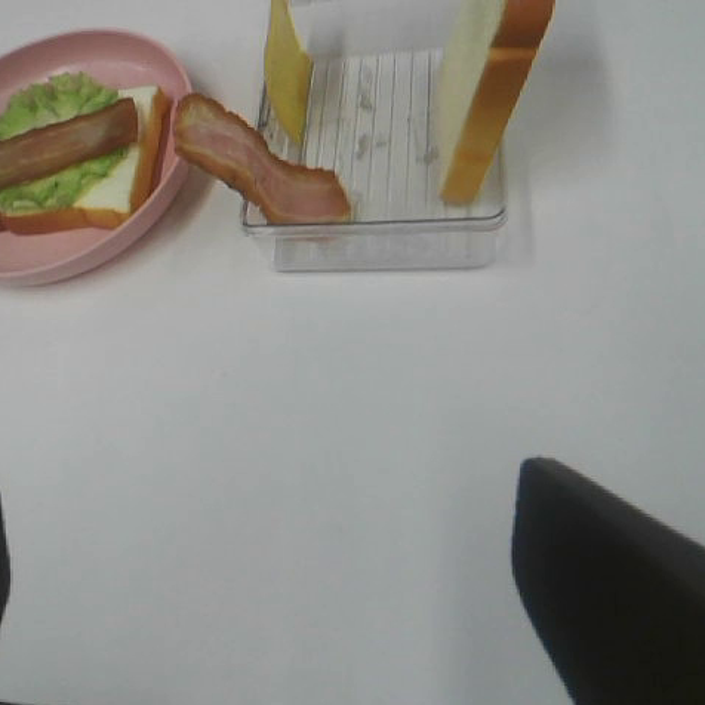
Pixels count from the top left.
How should I move — left/right, up/down — so the gripper aims at the slice seen at 495,33? Answer: 111 millimeters right and 76 millimeters up should do it.
How far should the end effector advance along its axis to be level with the slice seen at 495,33? Answer: 238 millimeters in the pointing direction.
